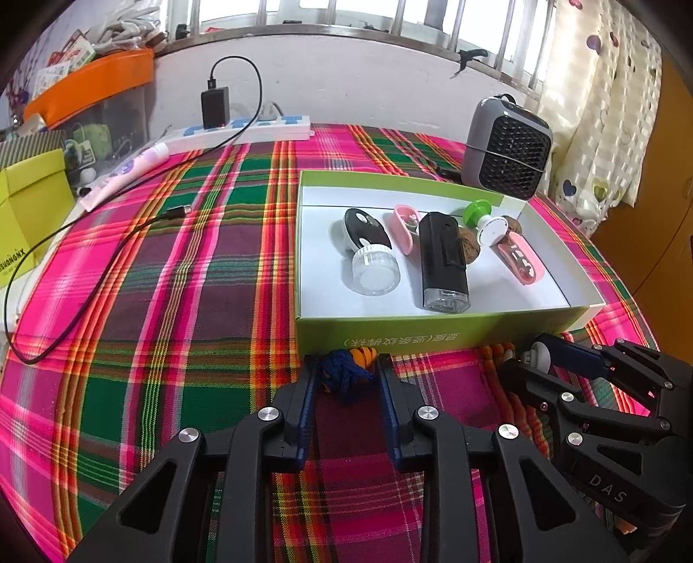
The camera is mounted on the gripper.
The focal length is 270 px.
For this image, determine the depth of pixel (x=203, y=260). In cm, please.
16.9 cm
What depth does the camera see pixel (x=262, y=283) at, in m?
0.160 m
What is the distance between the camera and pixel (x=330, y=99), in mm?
446 mm
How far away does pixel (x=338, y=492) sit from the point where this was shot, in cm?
9.2 cm
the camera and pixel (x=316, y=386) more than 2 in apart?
yes
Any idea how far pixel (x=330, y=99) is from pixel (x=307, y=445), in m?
0.586 m
